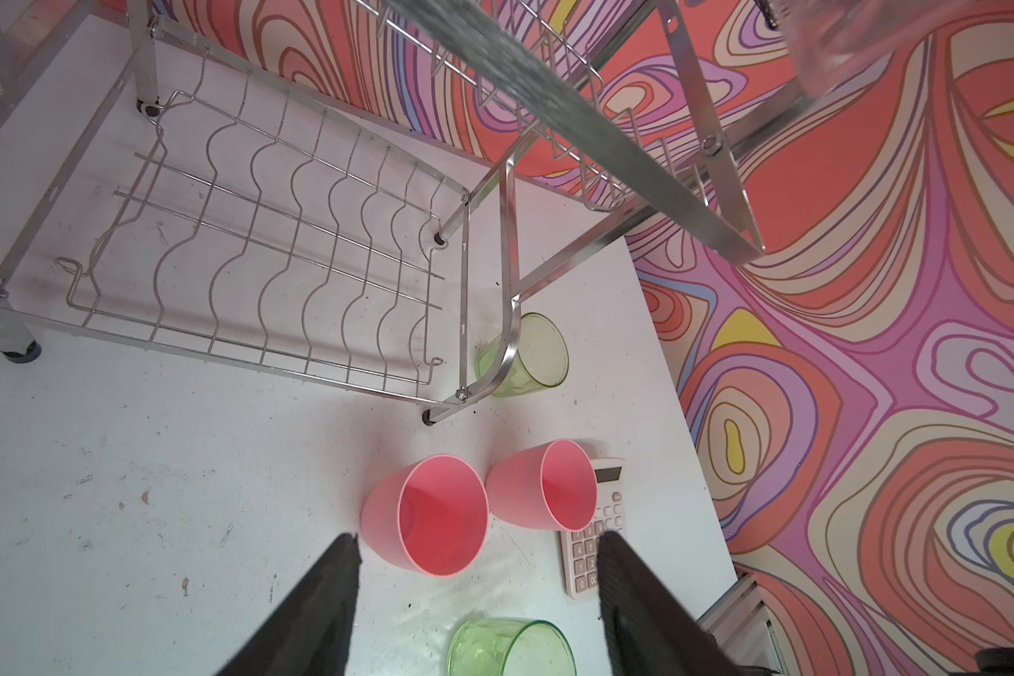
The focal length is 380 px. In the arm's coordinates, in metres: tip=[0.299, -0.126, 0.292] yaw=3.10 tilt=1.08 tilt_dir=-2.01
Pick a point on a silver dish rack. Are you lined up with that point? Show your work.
Silver dish rack: pixel (301, 275)
Where the gripper would land if lowered vertically: (259, 556)
Error right in the image: about -0.017 m, ignoring height (the point only appears right of the landing spot because of the viewpoint)
Error up in the image: about 0.235 m
Image right, in the arm's axes = (cos(yaw), sin(yaw)) = (cos(3.10), sin(3.10)) = (-0.999, 0.042)
Image up, in the arm's axes = (-sin(yaw), cos(yaw)) = (-0.042, -0.999)
Move = error right * image right + error up * image up = -0.017 * (-0.999, 0.042) + 0.235 * (-0.042, -0.999) = (0.007, -0.235) m
Target = tip + move = (0.299, -0.126) + (0.007, -0.235) = (0.306, -0.361) m
Length of the move = sqrt(0.007^2 + (-0.235)^2) = 0.235 m
Lined up (within 0.02 m)? 0.235 >= 0.02, so no
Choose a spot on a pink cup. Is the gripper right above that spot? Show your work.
Pink cup: pixel (530, 492)
Where the gripper would land if lowered vertically: (259, 556)
Error right in the image: about 0.205 m
Error up in the image: about 0.048 m
Image right, in the arm's axes = (cos(yaw), sin(yaw)) = (cos(3.10), sin(3.10)) = (-0.999, 0.042)
Image up, in the arm's axes = (-sin(yaw), cos(yaw)) = (-0.042, -0.999)
Move = error right * image right + error up * image up = 0.205 * (-0.999, 0.042) + 0.048 * (-0.042, -0.999) = (-0.207, -0.039) m
Target = tip + move = (0.299, -0.126) + (-0.207, -0.039) = (0.092, -0.165) m
Length of the move = sqrt((-0.207)^2 + (-0.039)^2) = 0.211 m
Lined up (within 0.02 m)? 0.211 >= 0.02, so no
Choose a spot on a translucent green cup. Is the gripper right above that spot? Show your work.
Translucent green cup: pixel (503, 652)
Where the gripper would land if lowered vertically: (259, 556)
Error right in the image: about 0.169 m
Error up in the image: about -0.063 m
Image right, in the arm's axes = (cos(yaw), sin(yaw)) = (cos(3.10), sin(3.10)) = (-0.999, 0.042)
Image up, in the arm's axes = (-sin(yaw), cos(yaw)) = (-0.042, -0.999)
Move = error right * image right + error up * image up = 0.169 * (-0.999, 0.042) + (-0.063) * (-0.042, -0.999) = (-0.166, 0.070) m
Target = tip + move = (0.299, -0.126) + (-0.166, 0.070) = (0.133, -0.056) m
Length of the move = sqrt((-0.166)^2 + 0.070^2) = 0.180 m
Lined up (within 0.02 m)? 0.180 >= 0.02, so no
